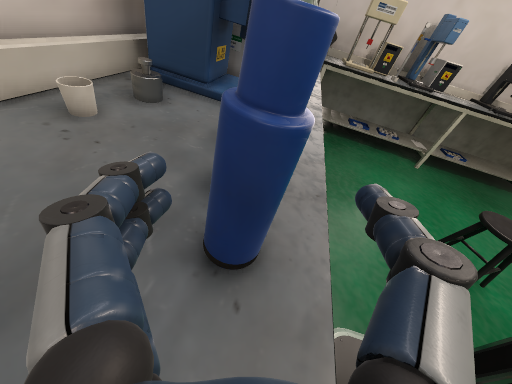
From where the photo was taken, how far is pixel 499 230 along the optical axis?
1.180 metres

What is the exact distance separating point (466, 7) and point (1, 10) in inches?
145.61

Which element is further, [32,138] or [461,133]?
[461,133]

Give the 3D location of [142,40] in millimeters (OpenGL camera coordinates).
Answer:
(-370, 493, -693)

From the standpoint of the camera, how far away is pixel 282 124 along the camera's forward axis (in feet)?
0.467

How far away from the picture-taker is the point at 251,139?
148 mm

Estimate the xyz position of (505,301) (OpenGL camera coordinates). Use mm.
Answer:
(1647, -723, -1405)

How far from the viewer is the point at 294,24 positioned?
0.375 feet

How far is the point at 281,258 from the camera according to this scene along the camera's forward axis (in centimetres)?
29.4

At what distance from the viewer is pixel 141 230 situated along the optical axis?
102mm

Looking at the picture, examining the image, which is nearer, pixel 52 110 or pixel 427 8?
pixel 52 110

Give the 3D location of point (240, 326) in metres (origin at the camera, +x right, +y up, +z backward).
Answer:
(-0.016, -0.139, -0.220)

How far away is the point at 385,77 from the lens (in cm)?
241.6

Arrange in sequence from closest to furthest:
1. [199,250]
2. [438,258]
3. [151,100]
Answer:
[438,258] < [199,250] < [151,100]

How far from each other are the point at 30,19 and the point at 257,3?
0.631 m

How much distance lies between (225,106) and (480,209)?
327.0 centimetres

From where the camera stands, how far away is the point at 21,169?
30.3 centimetres

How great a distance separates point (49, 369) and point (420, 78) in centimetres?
369.2

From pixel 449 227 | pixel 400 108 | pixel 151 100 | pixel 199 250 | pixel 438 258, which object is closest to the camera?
pixel 438 258

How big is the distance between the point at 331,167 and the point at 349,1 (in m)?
1.974

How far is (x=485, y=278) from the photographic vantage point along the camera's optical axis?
1.425 metres

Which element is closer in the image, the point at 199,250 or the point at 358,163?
the point at 199,250

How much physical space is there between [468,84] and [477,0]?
856 mm
